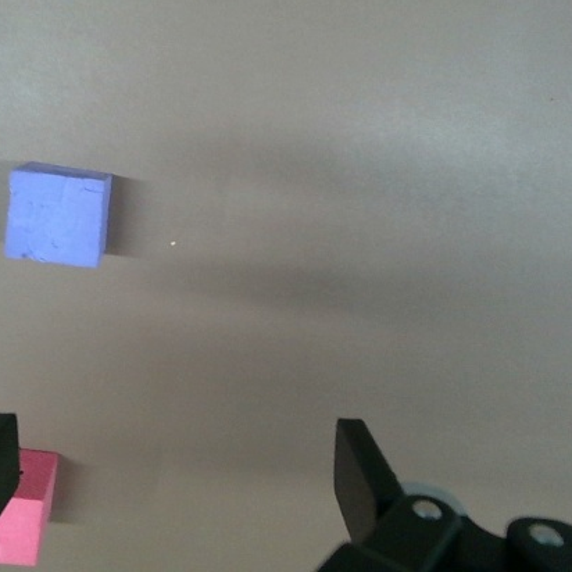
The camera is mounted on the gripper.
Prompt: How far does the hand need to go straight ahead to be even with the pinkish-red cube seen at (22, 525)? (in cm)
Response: 22.1 cm

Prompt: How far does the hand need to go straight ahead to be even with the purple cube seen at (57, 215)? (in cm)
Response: 19.2 cm

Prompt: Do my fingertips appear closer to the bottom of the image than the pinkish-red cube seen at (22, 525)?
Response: no

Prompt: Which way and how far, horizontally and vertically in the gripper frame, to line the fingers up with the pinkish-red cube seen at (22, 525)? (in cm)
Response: left: 13.1 cm, down: 16.8 cm

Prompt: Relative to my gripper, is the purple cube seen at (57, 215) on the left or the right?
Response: left

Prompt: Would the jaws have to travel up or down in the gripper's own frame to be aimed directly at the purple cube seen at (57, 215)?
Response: up

